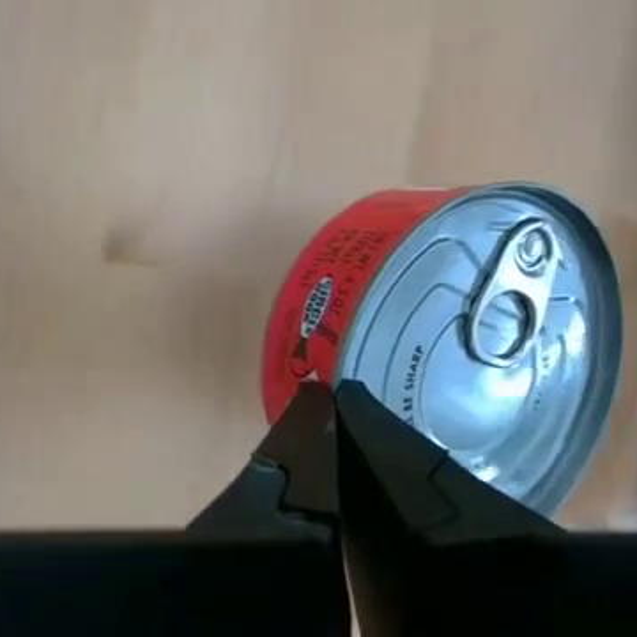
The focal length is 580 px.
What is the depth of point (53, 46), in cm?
15.1
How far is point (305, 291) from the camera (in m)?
0.122
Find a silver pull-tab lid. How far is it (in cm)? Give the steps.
Pixel: (528, 257)
Opposite edges: (484, 361), (549, 230)
Size in pixels = √((549 − 484)² + (361 − 230)²) = 146 px
True size ≈ 3.1 cm
Depth = focal length × true size / size in pixels = 580 × 3.1 / 146 = 12.3 cm
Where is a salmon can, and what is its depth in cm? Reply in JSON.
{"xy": [450, 299], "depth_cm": 11.7}
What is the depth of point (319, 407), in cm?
9.3
